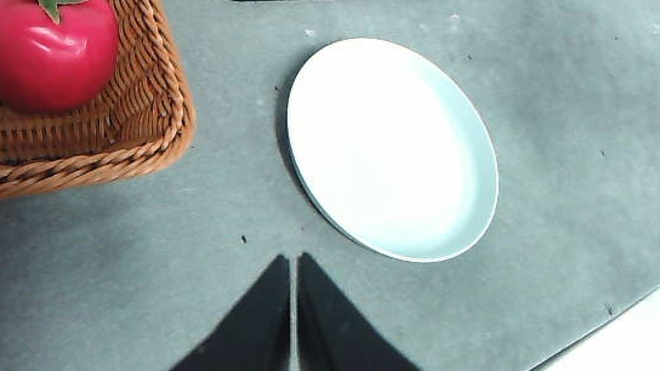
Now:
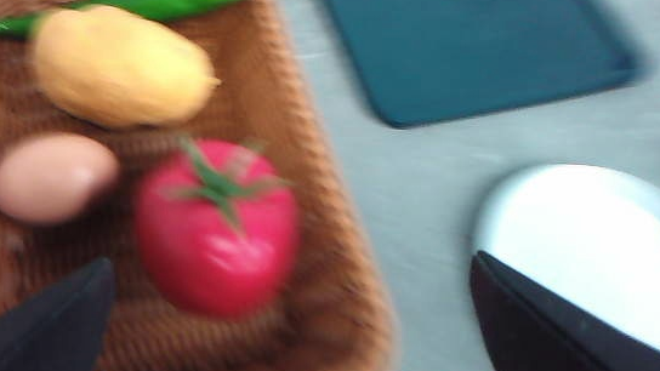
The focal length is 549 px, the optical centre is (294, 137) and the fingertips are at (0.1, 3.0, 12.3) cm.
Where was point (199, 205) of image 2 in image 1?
[24, 2]
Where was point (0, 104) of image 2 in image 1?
out of view
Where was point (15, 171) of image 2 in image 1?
out of view
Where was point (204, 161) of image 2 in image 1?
out of view
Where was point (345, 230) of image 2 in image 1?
[158, 46]
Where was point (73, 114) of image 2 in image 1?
out of view
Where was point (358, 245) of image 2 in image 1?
[168, 57]
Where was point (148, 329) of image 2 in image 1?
out of view
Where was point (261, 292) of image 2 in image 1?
[80, 83]
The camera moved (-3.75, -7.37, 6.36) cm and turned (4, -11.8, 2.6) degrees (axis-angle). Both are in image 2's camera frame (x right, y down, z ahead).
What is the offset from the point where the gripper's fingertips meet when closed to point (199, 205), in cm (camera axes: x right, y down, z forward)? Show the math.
Same point in image 1: (24, 2)
Lens distortion: small
With the camera's turn undone = (24, 2) rotated by (-4, 11.8, -2.6) degrees = (151, 59)
Disparity in y = 59 - 205 = -146 px
Pixels from centre = 59 - 137 = -78 px
Depth = (focal length · move down - pixels from centre · move ahead) / disparity = (549 · (-7.37) - (-78) · 6.36) / (-146) = (-4046.13 - (-496.08)) / (-146) = -3550.05 / (-146) = 24.3 cm
Right of the camera = (x - centre x) · depth / focal length = (199 - 294) · 24.3 / 549 = -4.2 cm
Down from the camera = (y - centre y) · depth / focal length = (205 - 137) · 24.3 / 549 = 3.0 cm
Offset = (right, down, depth) - fingertips = (-4.2, 3.0, 24.3) - (0.1, 3.0, 12.3) = (-4.3, 0.0, 12.0) cm
Between the fingers? no
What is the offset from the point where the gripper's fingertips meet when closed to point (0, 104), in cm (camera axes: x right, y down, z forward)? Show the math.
Same point in image 1: out of view, so can't triangulate
Depth ≈ 31.3 cm
Right of the camera ≈ -16.6 cm
Down from the camera ≈ -1.9 cm
Offset = (right, down, depth) - fingertips = (-16.6, -1.9, 31.3) - (0.1, 3.0, 12.3) = (-16.7, -4.9, 19.0) cm
Between the fingers? no
